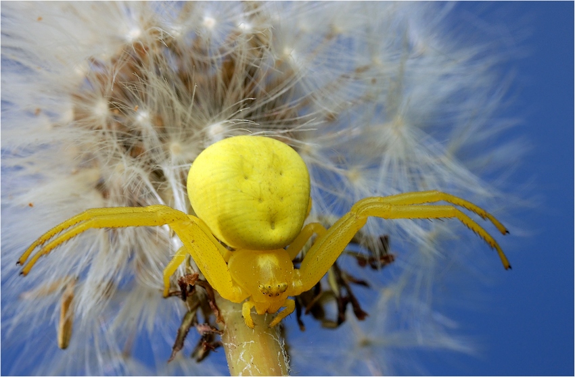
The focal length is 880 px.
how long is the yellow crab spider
2.5 cm.
